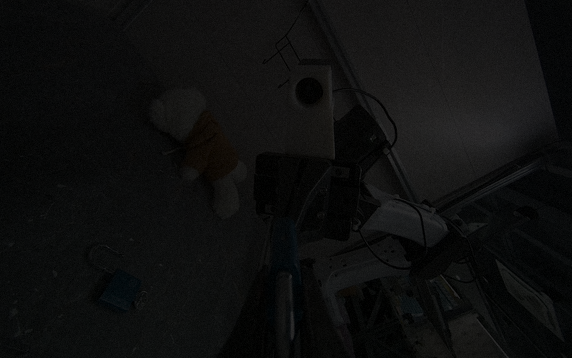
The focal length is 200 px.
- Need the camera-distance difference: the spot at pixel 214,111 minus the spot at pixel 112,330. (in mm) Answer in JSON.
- {"result_mm": 429}
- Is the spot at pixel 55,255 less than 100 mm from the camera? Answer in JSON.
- {"result": false}
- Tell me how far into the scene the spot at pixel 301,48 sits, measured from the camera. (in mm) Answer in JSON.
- {"result_mm": 591}
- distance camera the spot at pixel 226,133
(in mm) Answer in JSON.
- {"result_mm": 679}
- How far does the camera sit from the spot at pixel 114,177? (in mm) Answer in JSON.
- {"result_mm": 320}
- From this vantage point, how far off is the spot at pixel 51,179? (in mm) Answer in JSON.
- {"result_mm": 250}
